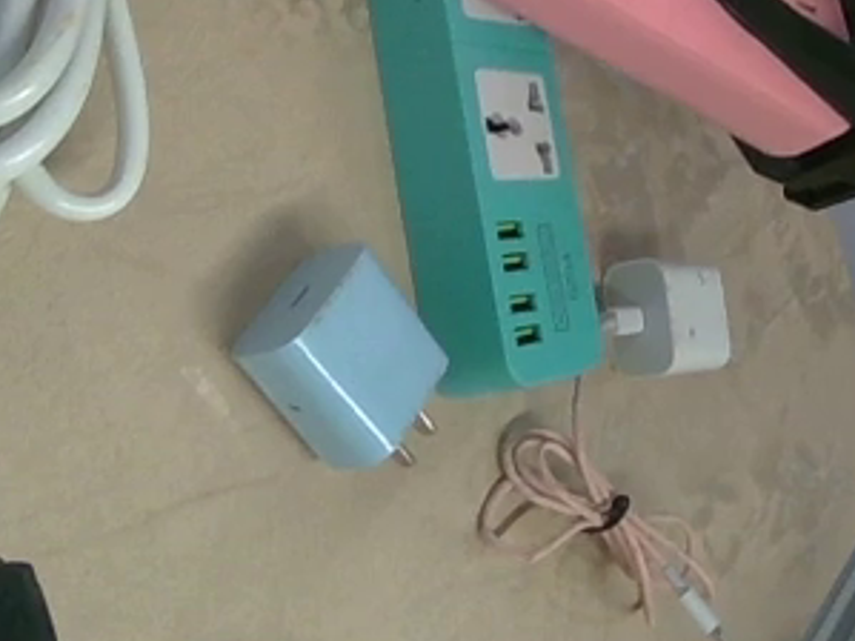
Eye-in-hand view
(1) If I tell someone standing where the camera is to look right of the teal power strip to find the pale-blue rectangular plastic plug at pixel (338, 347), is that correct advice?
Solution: no
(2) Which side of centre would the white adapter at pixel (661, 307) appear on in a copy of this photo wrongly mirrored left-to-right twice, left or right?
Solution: right
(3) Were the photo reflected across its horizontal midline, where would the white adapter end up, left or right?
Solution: right
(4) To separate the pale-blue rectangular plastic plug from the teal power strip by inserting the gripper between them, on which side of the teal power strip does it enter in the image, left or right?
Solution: left
